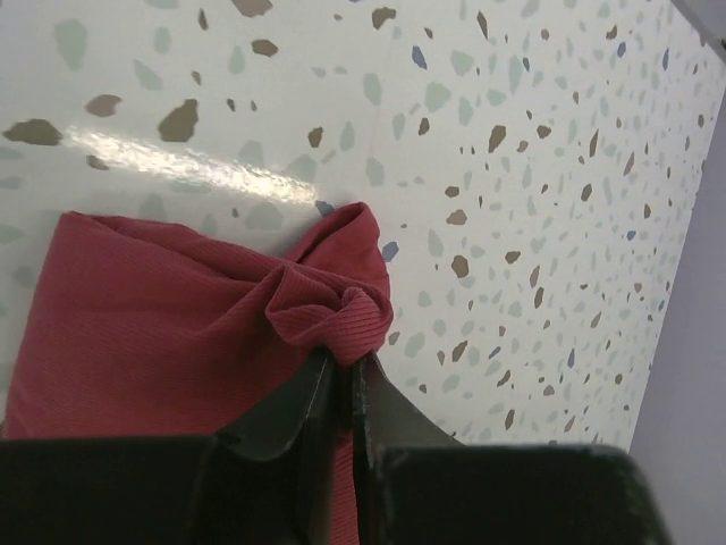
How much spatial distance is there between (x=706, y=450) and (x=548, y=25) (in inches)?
22.29

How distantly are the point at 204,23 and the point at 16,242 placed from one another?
0.13 metres

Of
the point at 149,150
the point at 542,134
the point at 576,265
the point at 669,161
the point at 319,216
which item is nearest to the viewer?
the point at 149,150

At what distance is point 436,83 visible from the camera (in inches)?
11.64

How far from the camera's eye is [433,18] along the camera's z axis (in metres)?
0.28

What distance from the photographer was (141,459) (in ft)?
0.11

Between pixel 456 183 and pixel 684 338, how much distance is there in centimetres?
48.4

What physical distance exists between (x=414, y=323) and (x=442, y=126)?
141mm

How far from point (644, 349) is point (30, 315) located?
634 millimetres

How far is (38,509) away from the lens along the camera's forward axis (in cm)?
3.0

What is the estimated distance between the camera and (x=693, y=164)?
0.54 meters

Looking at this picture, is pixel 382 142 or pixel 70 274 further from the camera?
pixel 382 142

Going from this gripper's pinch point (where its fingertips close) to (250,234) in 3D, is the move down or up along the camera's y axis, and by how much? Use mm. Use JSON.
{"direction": "up", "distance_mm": 47}

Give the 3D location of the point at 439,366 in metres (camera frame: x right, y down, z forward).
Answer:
(0.055, 0.071, 0.351)

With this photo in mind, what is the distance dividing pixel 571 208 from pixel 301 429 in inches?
15.77

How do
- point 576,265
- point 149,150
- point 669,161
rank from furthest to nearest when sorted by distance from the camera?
point 669,161
point 576,265
point 149,150

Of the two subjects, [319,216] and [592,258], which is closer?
[319,216]

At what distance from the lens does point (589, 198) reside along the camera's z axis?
42.6 cm

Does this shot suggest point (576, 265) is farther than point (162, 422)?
Yes

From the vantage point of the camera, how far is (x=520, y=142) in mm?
354

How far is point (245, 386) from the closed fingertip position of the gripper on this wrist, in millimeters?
55

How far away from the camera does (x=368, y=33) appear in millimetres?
260

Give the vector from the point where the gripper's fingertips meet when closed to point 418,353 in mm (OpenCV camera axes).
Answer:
(44, 34, 186)

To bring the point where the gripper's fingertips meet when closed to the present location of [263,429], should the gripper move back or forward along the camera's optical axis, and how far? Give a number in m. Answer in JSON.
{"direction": "back", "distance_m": 0.072}

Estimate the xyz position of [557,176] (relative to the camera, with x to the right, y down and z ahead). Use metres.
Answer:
(0.166, -0.088, 0.391)

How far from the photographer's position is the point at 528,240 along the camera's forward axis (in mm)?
385

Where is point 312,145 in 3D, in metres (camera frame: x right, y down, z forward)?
(-0.033, -0.075, 0.254)
